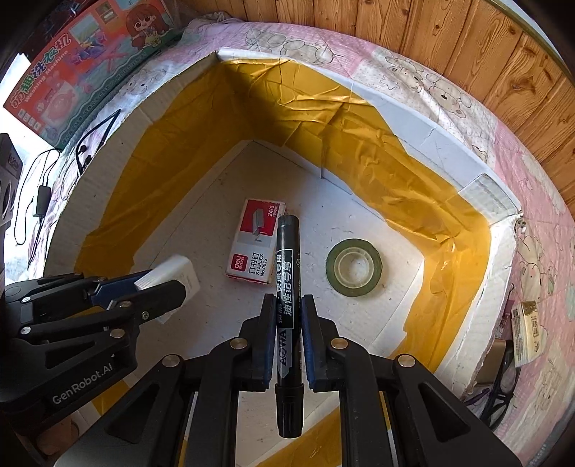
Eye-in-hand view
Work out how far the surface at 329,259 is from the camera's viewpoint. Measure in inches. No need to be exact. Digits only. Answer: 7
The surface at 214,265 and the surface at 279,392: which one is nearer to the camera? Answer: surface at 279,392
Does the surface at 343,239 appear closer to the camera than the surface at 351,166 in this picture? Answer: nope
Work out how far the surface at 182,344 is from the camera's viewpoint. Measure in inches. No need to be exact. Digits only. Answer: 7
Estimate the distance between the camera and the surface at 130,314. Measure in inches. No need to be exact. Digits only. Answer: 3
